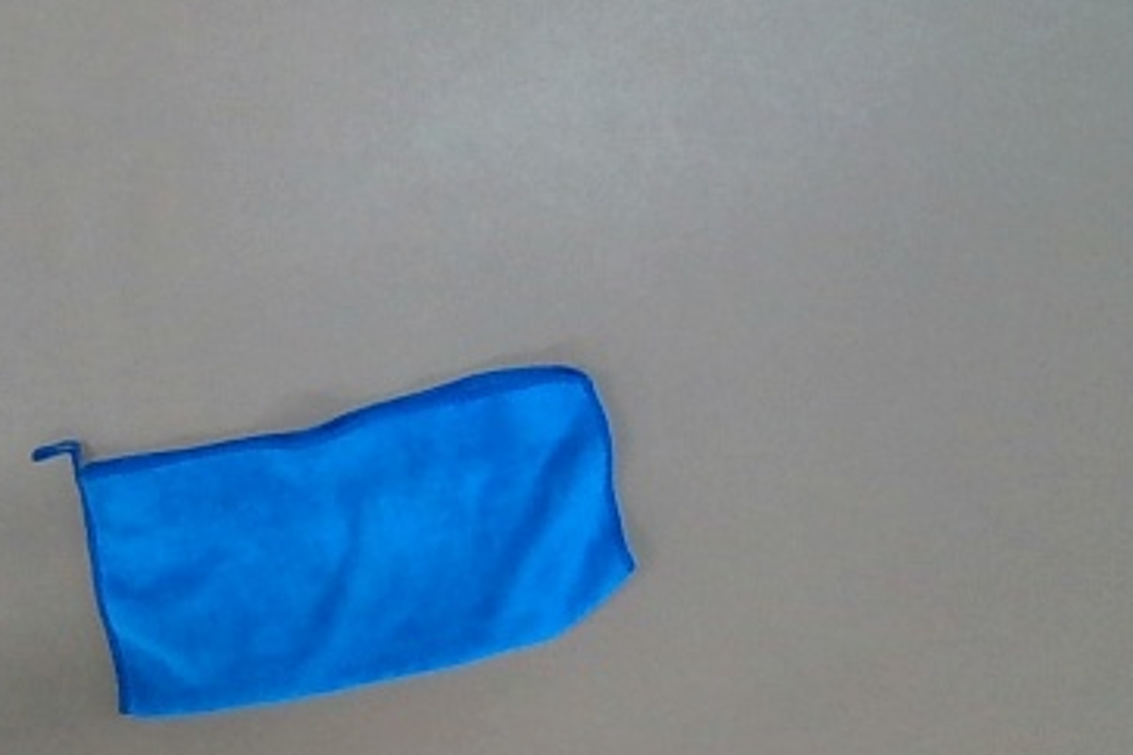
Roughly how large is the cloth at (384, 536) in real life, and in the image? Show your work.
Actual span: about 28.5 cm
Endpoints: (94, 584), (612, 499)
Apparent span = sqrt((612 - 94)^2 + (584 - 499)^2) = 525 px
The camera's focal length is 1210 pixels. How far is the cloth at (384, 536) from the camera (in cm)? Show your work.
Depth = focal length * actual span / apparent span = 1210 * 28.5 / 525 = 65.7 cm
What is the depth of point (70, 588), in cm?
66.3
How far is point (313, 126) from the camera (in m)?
0.632
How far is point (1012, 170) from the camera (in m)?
0.630
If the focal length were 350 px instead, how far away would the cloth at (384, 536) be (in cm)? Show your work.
Depth = focal length * actual span / apparent span = 350 * 28.5 / 525 = 19.0 cm
